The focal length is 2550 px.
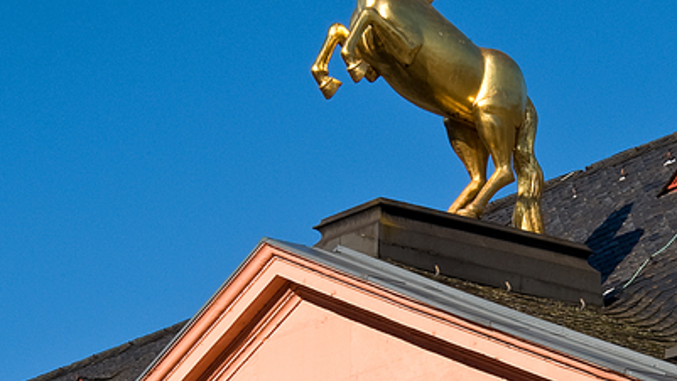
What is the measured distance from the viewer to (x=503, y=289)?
1173 inches

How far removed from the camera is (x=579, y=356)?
25.1m

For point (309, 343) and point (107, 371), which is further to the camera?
point (107, 371)

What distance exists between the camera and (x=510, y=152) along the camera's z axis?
31292 millimetres

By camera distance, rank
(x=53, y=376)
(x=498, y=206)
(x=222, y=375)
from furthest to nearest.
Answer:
(x=53, y=376)
(x=498, y=206)
(x=222, y=375)

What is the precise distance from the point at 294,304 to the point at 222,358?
1.21 meters

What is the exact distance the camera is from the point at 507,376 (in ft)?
86.4

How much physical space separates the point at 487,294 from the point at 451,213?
1.84 meters

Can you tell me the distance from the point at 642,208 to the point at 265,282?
6311mm

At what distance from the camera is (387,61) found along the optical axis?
31.1 metres

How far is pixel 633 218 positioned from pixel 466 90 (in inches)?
135

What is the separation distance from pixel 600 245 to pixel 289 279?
5.44 metres

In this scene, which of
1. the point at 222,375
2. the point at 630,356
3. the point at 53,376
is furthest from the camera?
the point at 53,376

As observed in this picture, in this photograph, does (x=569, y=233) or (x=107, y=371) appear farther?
(x=107, y=371)

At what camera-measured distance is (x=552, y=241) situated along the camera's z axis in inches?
1189

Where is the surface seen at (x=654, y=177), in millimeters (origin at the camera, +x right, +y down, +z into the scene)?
(4282, -173, 34447)

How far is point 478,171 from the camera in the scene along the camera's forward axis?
31540 millimetres

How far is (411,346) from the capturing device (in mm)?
27704

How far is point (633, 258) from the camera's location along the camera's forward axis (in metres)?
31.5

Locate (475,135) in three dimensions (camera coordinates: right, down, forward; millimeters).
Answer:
(1694, -681, 31564)

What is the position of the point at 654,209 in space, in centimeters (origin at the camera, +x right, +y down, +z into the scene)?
(411, 25, 3307)

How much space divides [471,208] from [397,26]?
2.42 m
